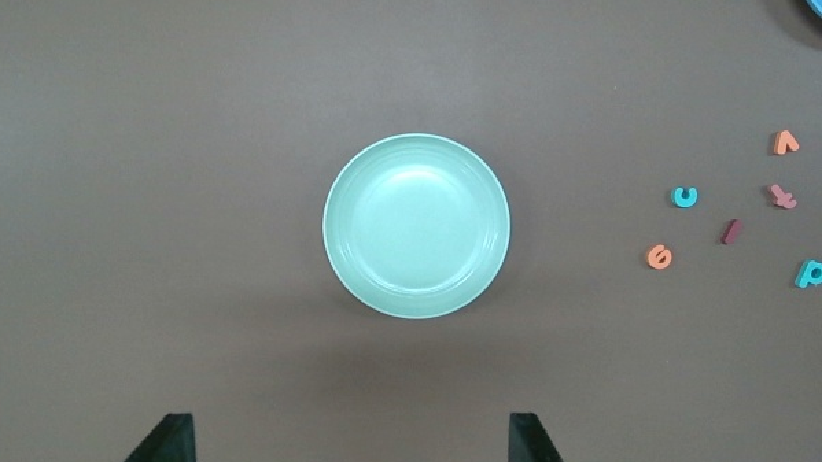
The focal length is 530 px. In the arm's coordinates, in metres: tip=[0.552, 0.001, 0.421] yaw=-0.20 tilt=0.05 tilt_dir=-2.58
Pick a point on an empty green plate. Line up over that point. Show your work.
Empty green plate: pixel (417, 225)
Going straight down, the gripper lands at: (393, 233)
Gap right in the image ≈ 0.027 m
Gap up in the image ≈ 0.009 m
Image right, in the arm's axes = (cos(yaw), sin(yaw)) = (cos(-0.20), sin(-0.20)) = (0.980, -0.199)
Image up, in the arm's axes = (-sin(yaw), cos(yaw)) = (0.199, 0.980)
Move = gap right · image right + gap up · image up = 0.027 · (0.980, -0.199) + 0.009 · (0.199, 0.980) = (0.028, 0.003) m
Goal = tip + move = (0.552, 0.001) + (0.028, 0.003) = (0.580, 0.004) m
Distance to move = √(0.028² + 0.003²) = 0.028 m
Lined up before the move (within 0.02 m)? 0.028 ≥ 0.02, so no
